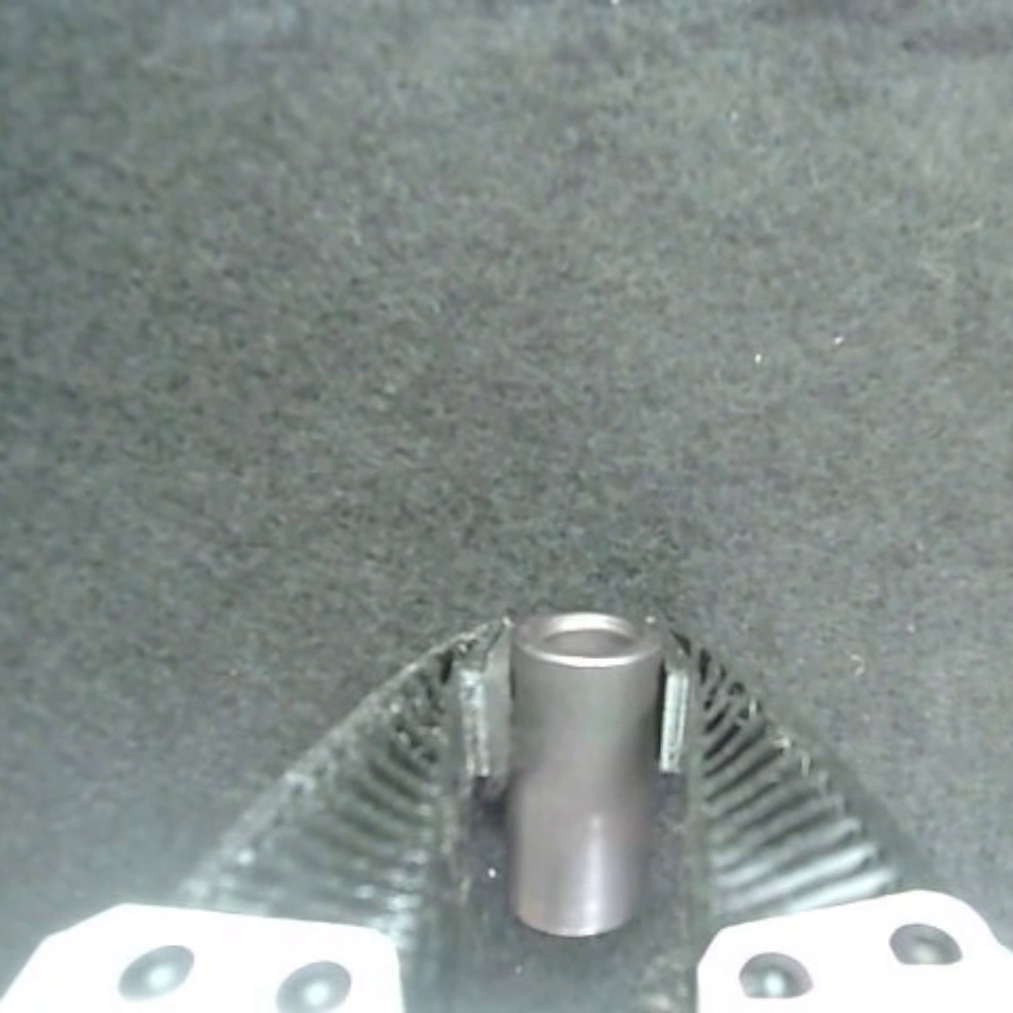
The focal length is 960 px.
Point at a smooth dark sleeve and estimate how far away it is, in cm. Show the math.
Location: (581, 845)
Edge pixels: (510, 773), (655, 775)
Size in pixels = sqrt((655 - 510)**2 + (775 - 773)**2) = 145 px
Actual size ~ 1.9 cm
Distance = focal length * actual size / size in pixels = 960 * 1.9 / 145 = 12.6 cm
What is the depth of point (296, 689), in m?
0.143
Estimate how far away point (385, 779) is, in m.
0.099
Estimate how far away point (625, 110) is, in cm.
12.8
